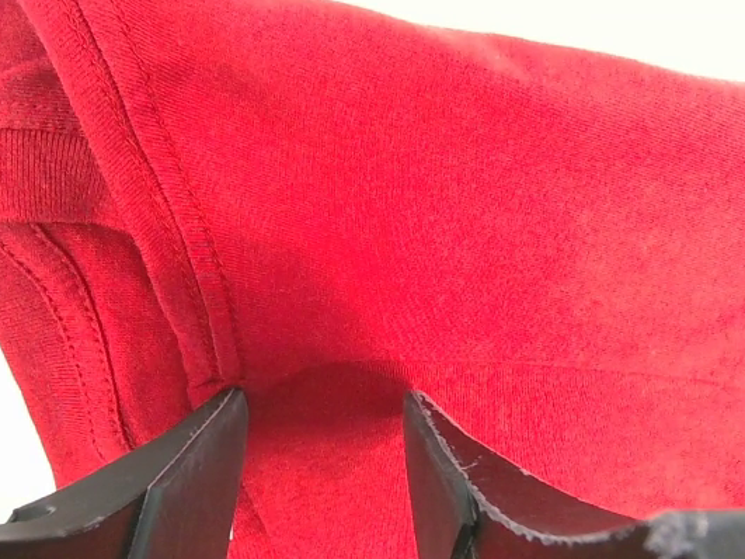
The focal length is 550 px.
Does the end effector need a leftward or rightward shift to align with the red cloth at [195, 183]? left
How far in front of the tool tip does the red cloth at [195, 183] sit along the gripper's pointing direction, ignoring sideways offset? 2.0 cm
